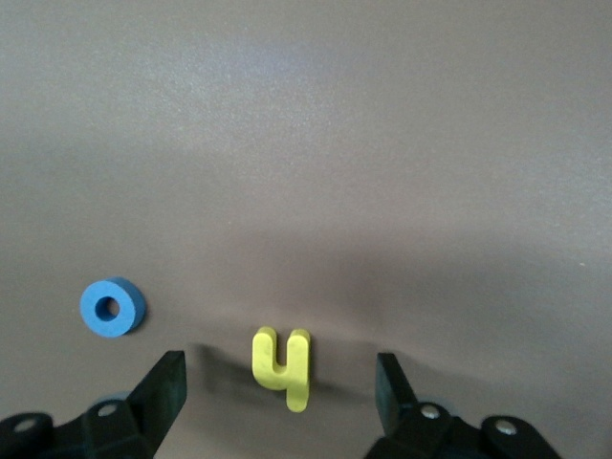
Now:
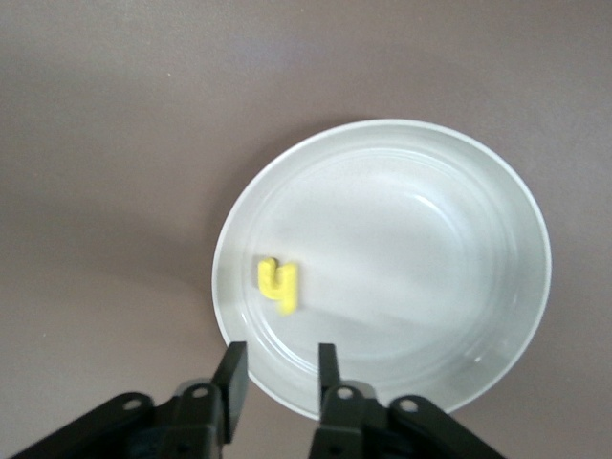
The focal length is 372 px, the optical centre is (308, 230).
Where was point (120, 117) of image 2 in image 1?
[501, 327]
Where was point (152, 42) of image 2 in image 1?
[560, 226]
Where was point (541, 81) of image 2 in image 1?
out of view
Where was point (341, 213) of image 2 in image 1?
out of view
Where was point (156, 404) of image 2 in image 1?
on the gripper
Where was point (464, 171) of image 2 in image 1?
out of view
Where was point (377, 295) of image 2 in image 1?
out of view
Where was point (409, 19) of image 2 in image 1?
out of view
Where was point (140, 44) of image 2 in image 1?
[541, 230]
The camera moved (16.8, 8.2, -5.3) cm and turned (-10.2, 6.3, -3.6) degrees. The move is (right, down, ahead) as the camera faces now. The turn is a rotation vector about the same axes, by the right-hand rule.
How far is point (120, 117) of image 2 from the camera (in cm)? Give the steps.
Same point in image 1: (501, 327)
Lens distortion: small
Corrected for the turn = (501, 327) rotated by (10.2, -6.3, 3.6) degrees = (443, 266)
Shift in x = 443 − 120 = 323 px
Pixels from centre = 443 − 308 = 135 px
Depth = (focal length × move right − pixels from centre × move ahead) ÷ shift = (372 × 16.8 − 135 × (-5.3)) ÷ 323 = (6249.6 − (-715.5)) ÷ 323 = 6965.1 ÷ 323 = 21.6 cm
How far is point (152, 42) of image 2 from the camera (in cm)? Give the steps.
Same point in image 1: (560, 226)
Lens distortion: small
Corrected for the turn = (560, 226) rotated by (10.2, -6.3, 3.6) degrees = (509, 175)
Shift in x = 509 − 152 = 357 px
Pixels from centre = 509 − 308 = 201 px
Depth = (focal length × move right − pixels from centre × move ahead) ÷ shift = (372 × 16.8 − 201 × (-5.3)) ÷ 357 = (6249.6 − (-1065.3)) ÷ 357 = 7314.9 ÷ 357 = 20.5 cm
